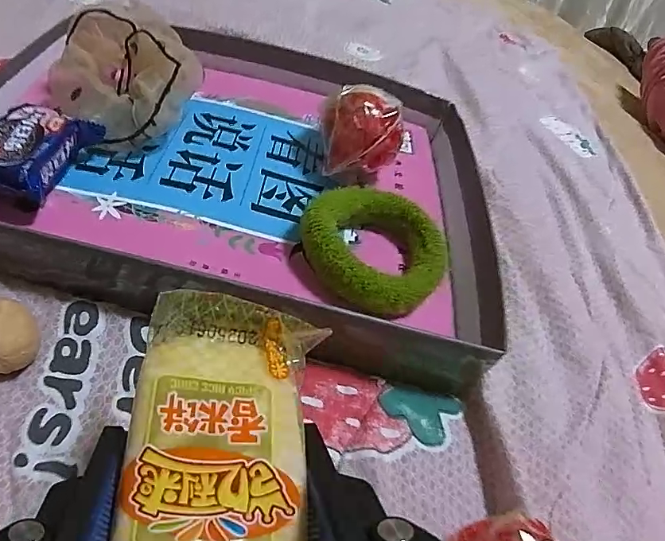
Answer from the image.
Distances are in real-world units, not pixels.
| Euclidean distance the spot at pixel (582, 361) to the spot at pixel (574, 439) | 5.6cm |
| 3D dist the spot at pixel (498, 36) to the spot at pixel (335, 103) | 54.2cm |
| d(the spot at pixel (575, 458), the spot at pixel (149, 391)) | 20.4cm |
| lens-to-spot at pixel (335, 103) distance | 27.7cm |
